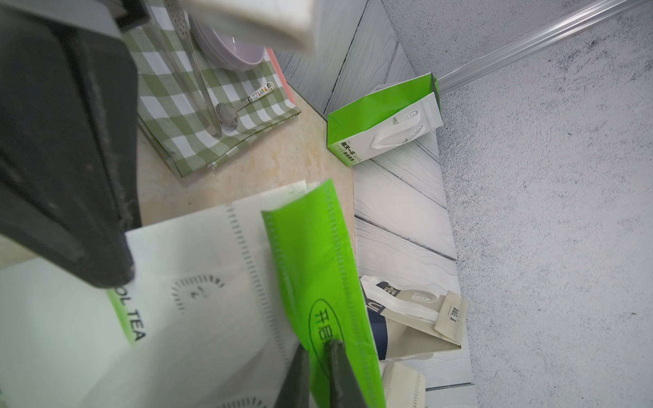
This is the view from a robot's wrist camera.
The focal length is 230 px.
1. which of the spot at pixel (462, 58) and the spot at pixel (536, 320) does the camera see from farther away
The spot at pixel (462, 58).
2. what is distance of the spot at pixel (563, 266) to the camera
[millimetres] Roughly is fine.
429 millimetres.
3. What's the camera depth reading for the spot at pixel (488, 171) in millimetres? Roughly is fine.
526 millimetres.
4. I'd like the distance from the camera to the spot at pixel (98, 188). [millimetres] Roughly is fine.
75 millimetres.
